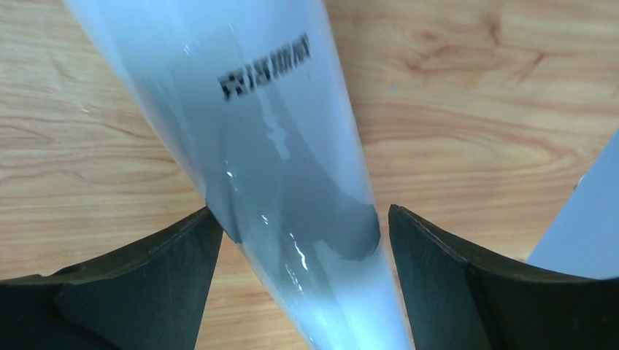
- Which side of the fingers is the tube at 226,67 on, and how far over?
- My estimate is 0.018m to the left.
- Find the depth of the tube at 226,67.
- It's roughly 0.094m from the lens.
